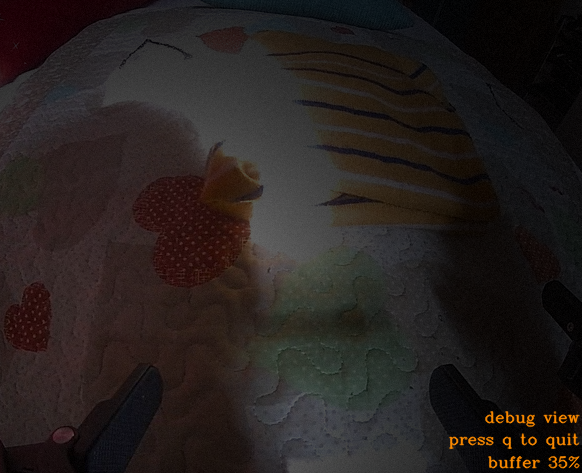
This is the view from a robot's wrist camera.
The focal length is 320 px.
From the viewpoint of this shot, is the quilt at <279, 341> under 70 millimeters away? no
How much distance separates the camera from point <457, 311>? 179 millimeters
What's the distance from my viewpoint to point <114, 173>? 218 millimeters
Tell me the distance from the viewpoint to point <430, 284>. 188 millimeters
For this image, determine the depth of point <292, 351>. 153 millimeters
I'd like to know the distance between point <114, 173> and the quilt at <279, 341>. 180 millimeters
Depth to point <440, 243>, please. 210 millimeters
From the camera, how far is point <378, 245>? 201 millimeters
